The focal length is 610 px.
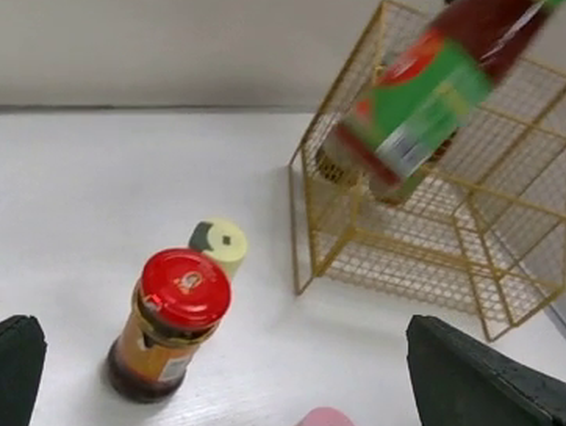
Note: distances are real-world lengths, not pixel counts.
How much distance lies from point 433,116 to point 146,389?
29.9 centimetres

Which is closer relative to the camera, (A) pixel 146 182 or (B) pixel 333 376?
(B) pixel 333 376

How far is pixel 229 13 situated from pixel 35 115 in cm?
25.3

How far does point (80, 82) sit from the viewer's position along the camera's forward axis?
2.283 feet

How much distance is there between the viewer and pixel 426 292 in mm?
730

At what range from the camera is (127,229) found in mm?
605

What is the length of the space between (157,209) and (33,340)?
508 millimetres

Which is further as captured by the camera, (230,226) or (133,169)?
(133,169)

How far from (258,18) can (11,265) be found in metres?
0.427

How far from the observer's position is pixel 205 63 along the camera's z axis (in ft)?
2.544

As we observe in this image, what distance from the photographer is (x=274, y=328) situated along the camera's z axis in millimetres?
600

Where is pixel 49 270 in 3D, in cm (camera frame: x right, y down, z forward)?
(-21.0, 5.1, 53.4)

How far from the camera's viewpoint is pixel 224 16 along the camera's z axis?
28.95 inches

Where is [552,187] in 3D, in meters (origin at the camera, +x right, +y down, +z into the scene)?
(0.372, -0.034, 0.870)

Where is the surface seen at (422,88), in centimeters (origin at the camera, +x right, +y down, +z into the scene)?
(7.1, -6.3, 32.2)

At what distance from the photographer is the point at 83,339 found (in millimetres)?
504

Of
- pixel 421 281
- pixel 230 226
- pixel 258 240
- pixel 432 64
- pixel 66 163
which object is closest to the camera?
pixel 432 64

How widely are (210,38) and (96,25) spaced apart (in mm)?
147

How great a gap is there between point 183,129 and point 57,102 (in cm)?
14.9

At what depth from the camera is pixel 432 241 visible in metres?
0.800

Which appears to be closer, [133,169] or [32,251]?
[32,251]

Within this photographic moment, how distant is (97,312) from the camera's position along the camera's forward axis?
1.729 feet

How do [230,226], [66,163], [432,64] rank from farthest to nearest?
[66,163] > [230,226] > [432,64]
